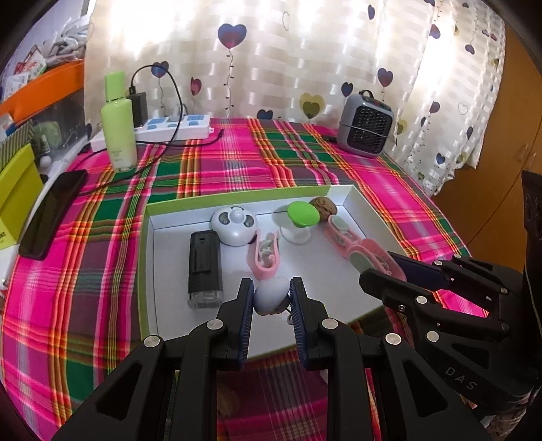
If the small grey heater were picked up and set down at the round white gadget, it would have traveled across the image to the left.
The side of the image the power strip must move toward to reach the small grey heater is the right.
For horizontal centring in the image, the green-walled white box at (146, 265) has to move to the right.
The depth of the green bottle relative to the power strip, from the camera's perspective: closer.
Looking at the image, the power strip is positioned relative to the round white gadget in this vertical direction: up.
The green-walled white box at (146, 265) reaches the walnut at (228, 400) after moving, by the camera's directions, 2.9 inches to the right, 3.0 inches down and 2.0 inches back.
